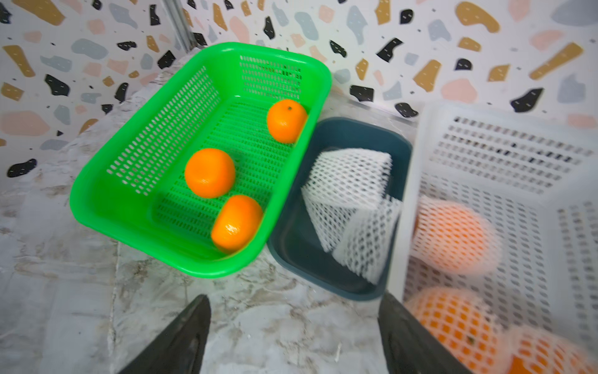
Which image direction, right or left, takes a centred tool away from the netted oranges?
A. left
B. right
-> A
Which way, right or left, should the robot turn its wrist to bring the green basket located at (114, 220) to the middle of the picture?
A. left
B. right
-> A
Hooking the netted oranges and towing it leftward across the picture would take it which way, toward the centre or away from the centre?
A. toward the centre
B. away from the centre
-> A
